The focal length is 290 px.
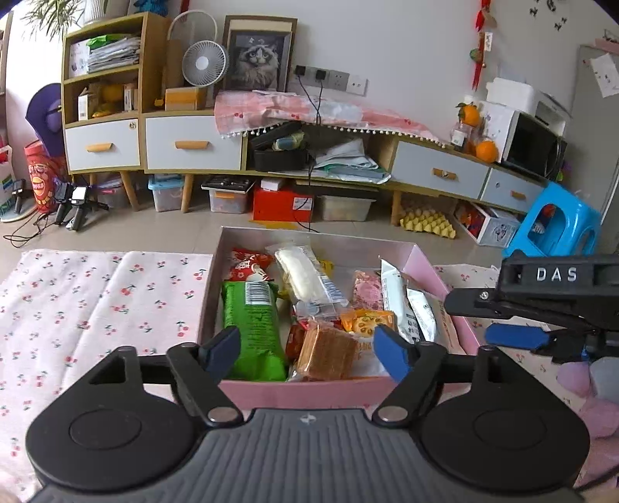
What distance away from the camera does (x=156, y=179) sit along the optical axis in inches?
38.68

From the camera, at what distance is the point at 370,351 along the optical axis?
0.219 meters

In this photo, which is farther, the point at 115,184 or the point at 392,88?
the point at 392,88

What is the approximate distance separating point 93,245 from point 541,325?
48.45 inches

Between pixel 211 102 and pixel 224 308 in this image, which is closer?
pixel 224 308

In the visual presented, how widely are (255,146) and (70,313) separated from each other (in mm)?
816

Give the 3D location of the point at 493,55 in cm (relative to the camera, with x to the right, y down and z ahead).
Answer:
(93.0, -103.6, 92.2)

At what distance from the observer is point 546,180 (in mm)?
1044

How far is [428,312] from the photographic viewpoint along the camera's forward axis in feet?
0.793

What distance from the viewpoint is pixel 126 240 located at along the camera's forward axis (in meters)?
0.878

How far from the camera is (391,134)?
0.952m

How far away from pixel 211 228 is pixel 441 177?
3.006ft

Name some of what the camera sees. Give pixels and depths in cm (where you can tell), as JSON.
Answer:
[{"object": "pink box", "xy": [302, 391], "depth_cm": 18.4}, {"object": "cherry-print cloth", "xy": [97, 294], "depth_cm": 25.8}, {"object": "orange packet", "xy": [368, 321]}, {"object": "green packet", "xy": [253, 329], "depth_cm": 20.7}, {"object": "brown cracker pack", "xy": [327, 354], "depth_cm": 19.4}, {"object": "white bun", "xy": [304, 279], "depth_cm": 26.6}]

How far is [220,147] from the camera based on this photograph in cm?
89.8

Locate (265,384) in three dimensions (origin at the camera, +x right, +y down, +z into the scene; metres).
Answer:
(-0.027, 0.078, 0.173)

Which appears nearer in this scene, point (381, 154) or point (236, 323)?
point (236, 323)

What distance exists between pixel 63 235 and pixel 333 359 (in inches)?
46.23

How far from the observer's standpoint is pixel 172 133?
83.9 cm
